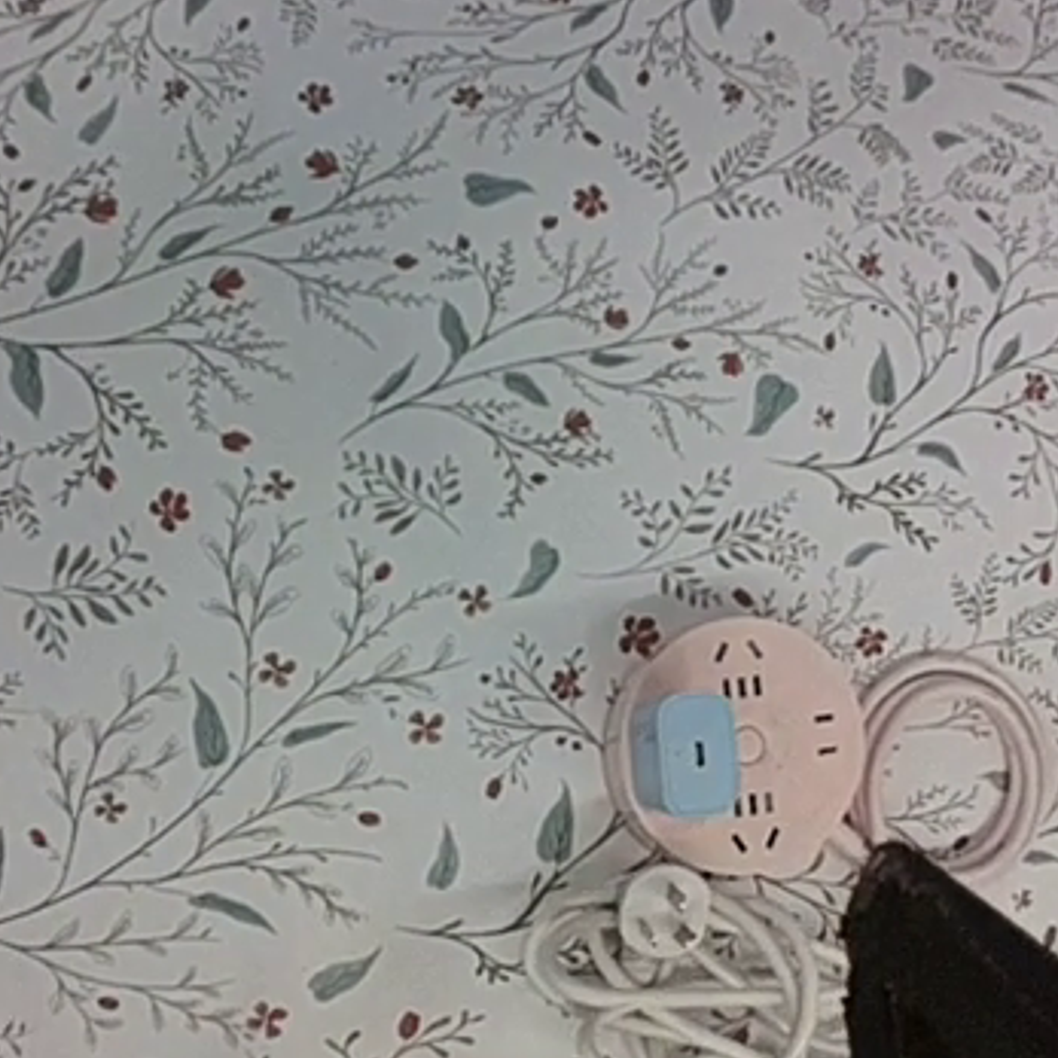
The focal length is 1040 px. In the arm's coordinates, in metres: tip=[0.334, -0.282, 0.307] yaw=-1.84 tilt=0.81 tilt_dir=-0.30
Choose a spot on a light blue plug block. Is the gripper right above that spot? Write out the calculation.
Light blue plug block: pixel (678, 736)
Going straight down, the gripper lands at: (373, 818)
Gap right in the picture ≈ 0.100 m
Gap up in the picture ≈ 0.028 m
Picture right, in the arm's axes = (cos(yaw), sin(yaw)) = (cos(-1.84), sin(-1.84)) = (-0.266, -0.964)
Picture up, in the arm's axes = (-sin(yaw), cos(yaw)) = (0.964, -0.266)
Move = gap right × picture right + gap up × picture up = 0.100 × (-0.266, -0.964) + 0.028 × (0.964, -0.266) = (0.000, -0.104) m
Target = tip + move = (0.334, -0.282) + (0.000, -0.104) = (0.334, -0.386) m
Length of the move = √(0.000² + (-0.104)²) = 0.104 m
Lined up (within 0.02 m)? 0.104 ≥ 0.02, so no
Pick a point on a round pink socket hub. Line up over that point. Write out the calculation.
Round pink socket hub: pixel (794, 705)
Going straight down, the gripper lands at: (373, 818)
Gap right in the picture ≈ 0.161 m
Gap up in the picture ≈ 0.038 m
Picture right, in the arm's axes = (cos(yaw), sin(yaw)) = (cos(-1.84), sin(-1.84)) = (-0.266, -0.964)
Picture up, in the arm's axes = (-sin(yaw), cos(yaw)) = (0.964, -0.266)
Move = gap right × picture right + gap up × picture up = 0.161 × (-0.266, -0.964) + 0.038 × (0.964, -0.266) = (-0.006, -0.165) m
Target = tip + move = (0.334, -0.282) + (-0.006, -0.165) = (0.328, -0.447) m
Length of the move = √((-0.006)² + (-0.165)²) = 0.165 m
Lined up already (within 0.02 m)? 0.165 ≥ 0.02, so no
